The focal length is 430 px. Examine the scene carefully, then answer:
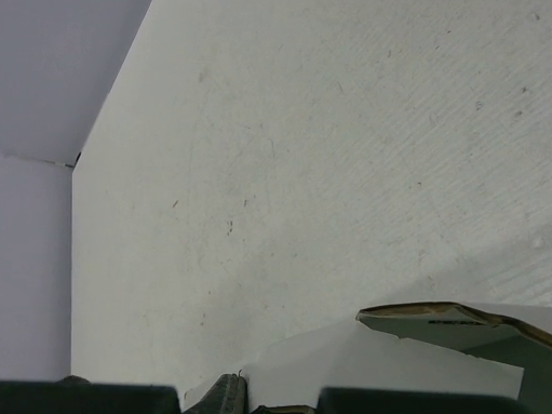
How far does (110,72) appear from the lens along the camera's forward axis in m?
0.725

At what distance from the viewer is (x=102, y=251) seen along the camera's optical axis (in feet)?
2.038

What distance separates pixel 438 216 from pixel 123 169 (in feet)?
1.598

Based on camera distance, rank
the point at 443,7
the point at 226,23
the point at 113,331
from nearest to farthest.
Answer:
the point at 443,7, the point at 226,23, the point at 113,331

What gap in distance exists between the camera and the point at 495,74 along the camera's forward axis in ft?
0.564

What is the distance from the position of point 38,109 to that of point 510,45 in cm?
78.7

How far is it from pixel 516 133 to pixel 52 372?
2.323 feet

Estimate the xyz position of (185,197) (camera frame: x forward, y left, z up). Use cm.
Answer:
(39.8, 8.6, 0.9)

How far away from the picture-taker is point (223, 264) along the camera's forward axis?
1.072ft

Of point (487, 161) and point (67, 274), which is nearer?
point (487, 161)

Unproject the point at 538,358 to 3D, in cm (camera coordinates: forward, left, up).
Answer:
(13.8, -8.3, -4.8)

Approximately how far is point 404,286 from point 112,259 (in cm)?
46.9

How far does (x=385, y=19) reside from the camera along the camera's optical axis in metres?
0.222

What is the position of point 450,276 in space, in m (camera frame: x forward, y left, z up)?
(0.177, -0.071, -0.028)

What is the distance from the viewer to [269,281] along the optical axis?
0.276 metres

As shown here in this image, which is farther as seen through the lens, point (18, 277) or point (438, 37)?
point (18, 277)

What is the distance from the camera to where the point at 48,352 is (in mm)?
649

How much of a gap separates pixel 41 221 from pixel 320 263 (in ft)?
2.260

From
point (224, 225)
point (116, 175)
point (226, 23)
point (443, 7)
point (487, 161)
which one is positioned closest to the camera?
point (487, 161)

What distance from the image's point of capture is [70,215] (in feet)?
2.627

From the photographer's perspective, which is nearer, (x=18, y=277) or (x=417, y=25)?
(x=417, y=25)

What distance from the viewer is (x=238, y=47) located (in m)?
0.348

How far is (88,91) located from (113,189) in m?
0.254
